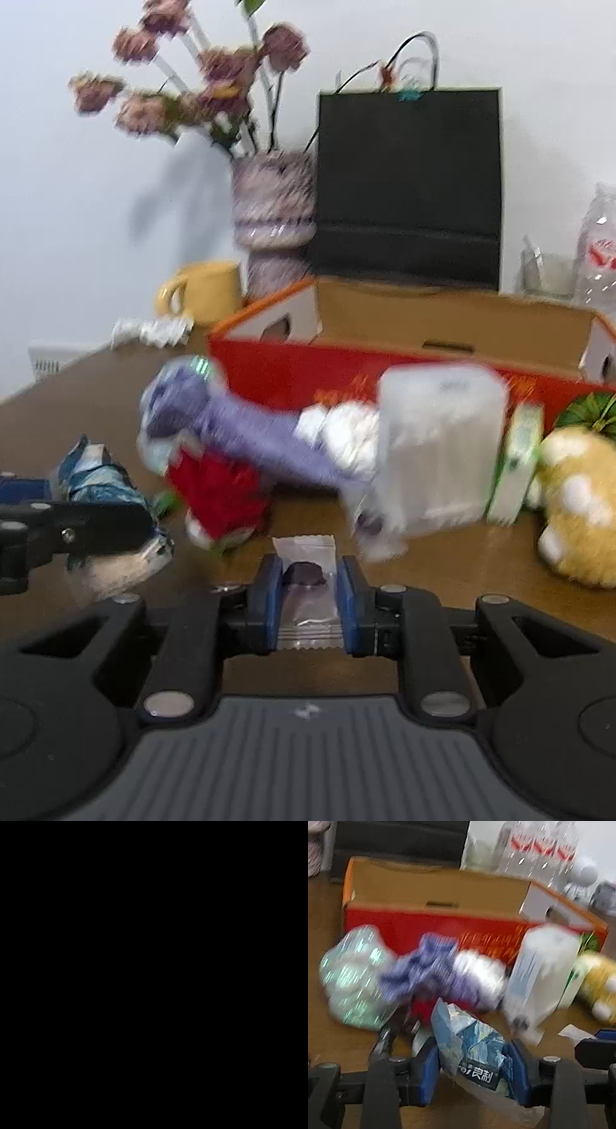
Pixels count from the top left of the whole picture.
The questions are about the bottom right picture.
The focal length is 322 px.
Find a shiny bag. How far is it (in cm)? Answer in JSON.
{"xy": [355, 979], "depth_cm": 22.9}
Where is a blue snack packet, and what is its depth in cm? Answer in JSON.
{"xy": [472, 1048], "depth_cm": 13.7}
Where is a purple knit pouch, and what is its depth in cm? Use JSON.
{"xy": [429, 966], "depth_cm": 20.1}
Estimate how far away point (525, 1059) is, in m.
0.118
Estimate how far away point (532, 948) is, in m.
0.279
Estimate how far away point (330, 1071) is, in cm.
9.0
